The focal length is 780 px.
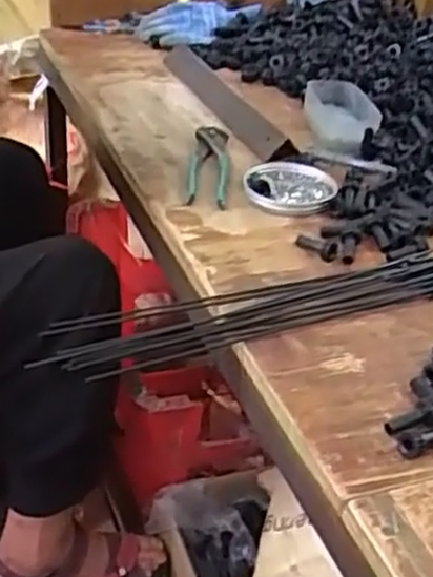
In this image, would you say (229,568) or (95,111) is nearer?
(95,111)

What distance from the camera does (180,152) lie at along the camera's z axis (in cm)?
83.1

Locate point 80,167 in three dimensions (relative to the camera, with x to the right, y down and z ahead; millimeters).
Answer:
(-214, -188, 1232)

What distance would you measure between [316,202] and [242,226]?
0.275ft

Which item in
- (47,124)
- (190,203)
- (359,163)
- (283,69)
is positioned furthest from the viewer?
(47,124)

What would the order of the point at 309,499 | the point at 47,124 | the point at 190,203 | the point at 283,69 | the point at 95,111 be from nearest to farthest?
the point at 309,499, the point at 190,203, the point at 95,111, the point at 283,69, the point at 47,124

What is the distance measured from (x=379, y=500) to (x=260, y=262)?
0.859ft

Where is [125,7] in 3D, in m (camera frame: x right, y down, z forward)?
(-0.129, -0.394, 1.128)

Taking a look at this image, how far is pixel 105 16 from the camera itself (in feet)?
3.73

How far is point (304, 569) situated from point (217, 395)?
53.7 cm

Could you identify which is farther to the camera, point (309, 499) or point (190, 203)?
point (190, 203)

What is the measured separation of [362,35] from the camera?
40.52 inches

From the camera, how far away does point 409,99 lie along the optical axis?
923 mm

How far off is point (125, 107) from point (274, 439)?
0.51m

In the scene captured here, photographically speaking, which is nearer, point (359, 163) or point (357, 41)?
point (359, 163)

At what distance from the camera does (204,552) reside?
105.4 centimetres

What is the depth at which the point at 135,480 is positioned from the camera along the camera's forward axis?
3.633ft

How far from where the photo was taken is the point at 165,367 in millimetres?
1401

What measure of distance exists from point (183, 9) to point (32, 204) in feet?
1.14

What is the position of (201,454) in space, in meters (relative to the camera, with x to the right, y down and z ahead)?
(-0.020, 0.218, 1.018)

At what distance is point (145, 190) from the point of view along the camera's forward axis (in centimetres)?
76.2

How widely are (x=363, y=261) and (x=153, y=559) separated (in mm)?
573

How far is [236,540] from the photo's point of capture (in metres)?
1.07
